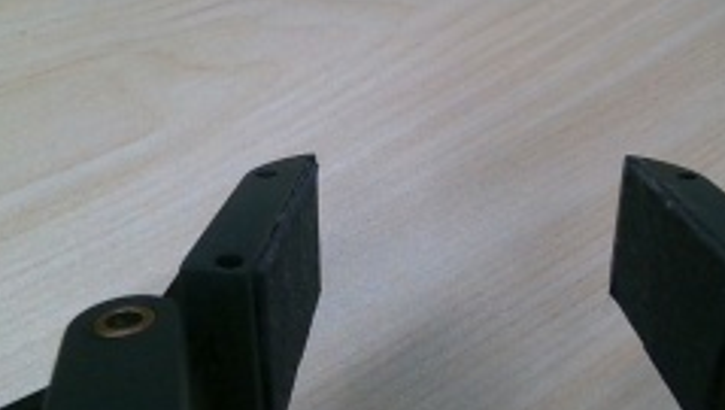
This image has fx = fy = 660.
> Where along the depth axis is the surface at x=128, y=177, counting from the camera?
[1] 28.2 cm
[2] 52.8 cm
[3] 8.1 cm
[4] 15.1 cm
[4]
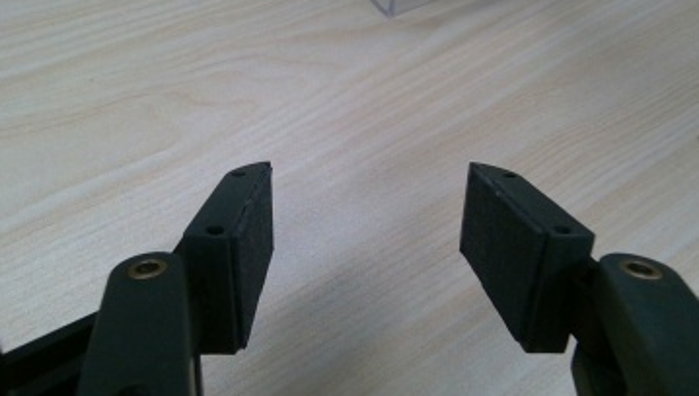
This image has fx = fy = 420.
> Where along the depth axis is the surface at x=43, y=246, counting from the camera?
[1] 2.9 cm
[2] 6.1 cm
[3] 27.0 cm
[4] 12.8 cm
[4]
